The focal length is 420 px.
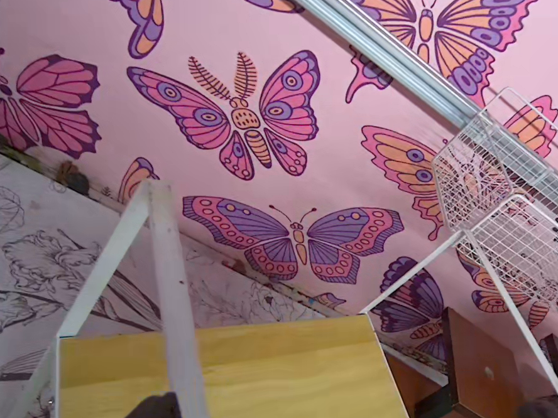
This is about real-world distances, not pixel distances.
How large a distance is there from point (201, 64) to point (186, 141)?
107 millimetres

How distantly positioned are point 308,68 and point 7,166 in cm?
39.7

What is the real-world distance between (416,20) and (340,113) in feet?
0.449

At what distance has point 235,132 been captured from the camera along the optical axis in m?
0.565

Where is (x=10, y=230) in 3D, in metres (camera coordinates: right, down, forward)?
(-0.301, 0.020, 0.552)

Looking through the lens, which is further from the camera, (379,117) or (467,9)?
(379,117)

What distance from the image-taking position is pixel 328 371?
1.249 ft

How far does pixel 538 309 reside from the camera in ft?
2.282

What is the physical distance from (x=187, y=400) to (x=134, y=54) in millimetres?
443

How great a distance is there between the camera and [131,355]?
0.311m

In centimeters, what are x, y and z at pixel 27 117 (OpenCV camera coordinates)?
(-31.4, -11.4, 60.3)

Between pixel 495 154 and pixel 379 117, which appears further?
pixel 379 117

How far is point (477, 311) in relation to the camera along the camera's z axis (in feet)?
2.336

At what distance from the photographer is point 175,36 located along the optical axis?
0.501m

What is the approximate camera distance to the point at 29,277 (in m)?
0.531

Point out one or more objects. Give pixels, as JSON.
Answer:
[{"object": "white frame bar", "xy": [185, 386]}]

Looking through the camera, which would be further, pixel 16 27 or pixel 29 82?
pixel 29 82

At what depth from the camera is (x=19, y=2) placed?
51.1 centimetres
